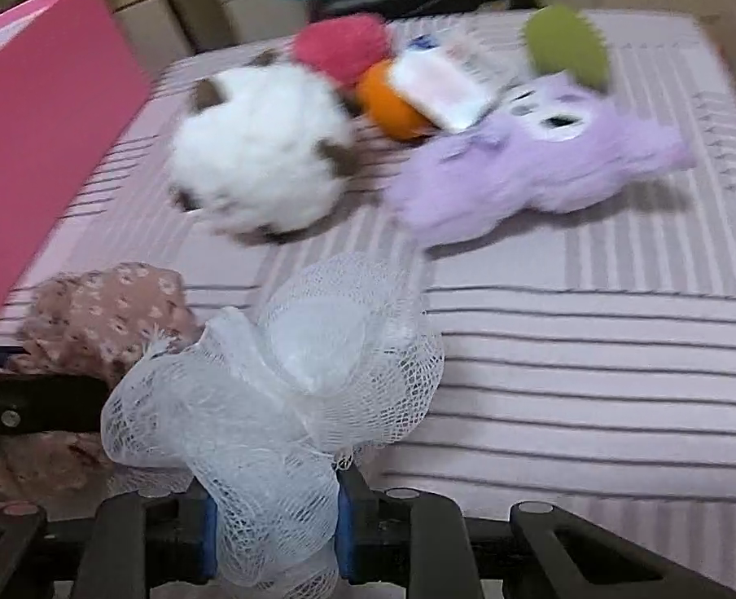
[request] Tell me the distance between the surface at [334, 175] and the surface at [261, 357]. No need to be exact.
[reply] roughly 13cm
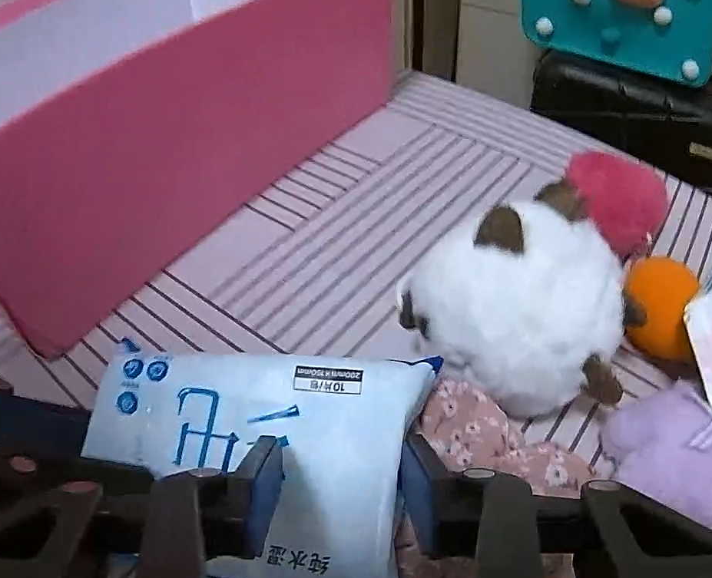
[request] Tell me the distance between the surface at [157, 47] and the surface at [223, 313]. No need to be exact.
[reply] roughly 12cm
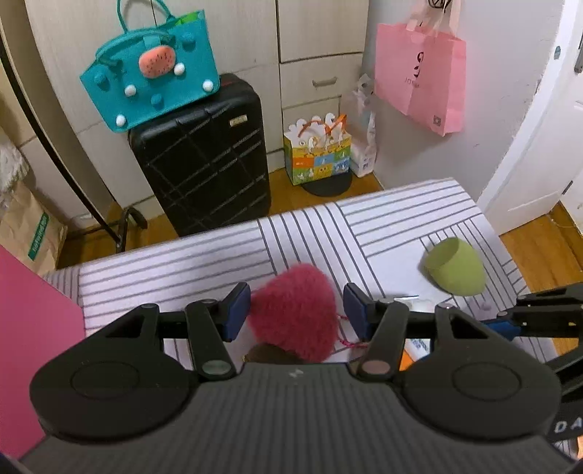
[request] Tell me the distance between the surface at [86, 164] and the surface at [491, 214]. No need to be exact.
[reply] roughly 152cm
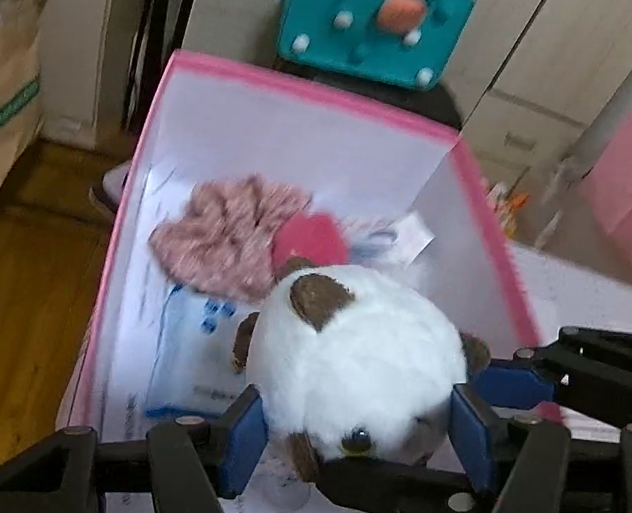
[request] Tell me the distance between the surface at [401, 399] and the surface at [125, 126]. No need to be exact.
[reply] roughly 135cm
